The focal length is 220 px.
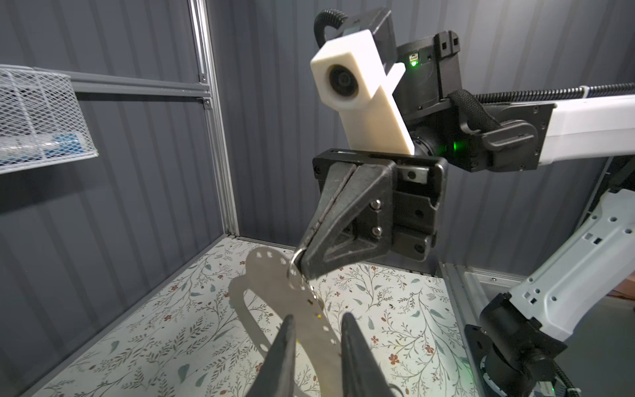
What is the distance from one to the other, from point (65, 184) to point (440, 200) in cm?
60.5

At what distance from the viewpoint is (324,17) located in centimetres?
17.8

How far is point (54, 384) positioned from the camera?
1.247ft

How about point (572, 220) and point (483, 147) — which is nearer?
point (483, 147)

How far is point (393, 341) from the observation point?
452 millimetres

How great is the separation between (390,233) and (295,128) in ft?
1.818

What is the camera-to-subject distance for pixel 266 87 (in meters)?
0.644

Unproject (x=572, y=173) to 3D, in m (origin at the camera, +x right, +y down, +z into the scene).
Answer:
(0.585, -0.054, 0.510)

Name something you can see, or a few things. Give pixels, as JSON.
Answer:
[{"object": "keyring", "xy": [291, 263]}]

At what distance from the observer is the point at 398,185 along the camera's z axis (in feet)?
0.544

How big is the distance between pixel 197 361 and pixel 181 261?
33.9cm

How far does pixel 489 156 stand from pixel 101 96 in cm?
65.6

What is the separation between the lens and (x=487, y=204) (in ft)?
1.913

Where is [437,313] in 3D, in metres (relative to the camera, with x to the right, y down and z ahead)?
(0.275, 0.246, 0.510)

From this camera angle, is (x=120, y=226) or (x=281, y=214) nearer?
(x=120, y=226)

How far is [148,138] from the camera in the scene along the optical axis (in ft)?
1.780

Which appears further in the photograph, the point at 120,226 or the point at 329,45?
the point at 120,226

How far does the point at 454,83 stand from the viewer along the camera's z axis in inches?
8.15
